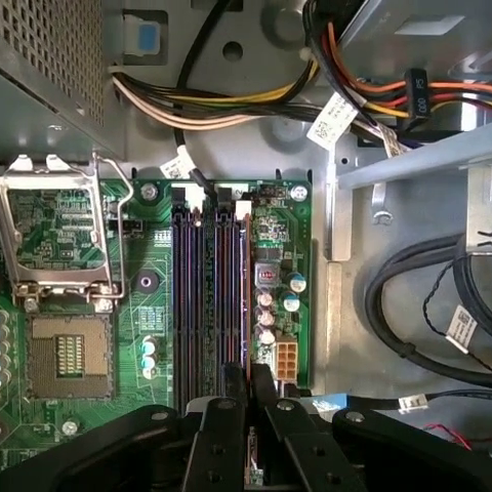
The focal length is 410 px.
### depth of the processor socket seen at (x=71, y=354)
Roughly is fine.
The camera is 8 inches from the processor socket seen at (x=71, y=354).

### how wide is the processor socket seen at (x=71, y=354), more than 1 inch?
yes

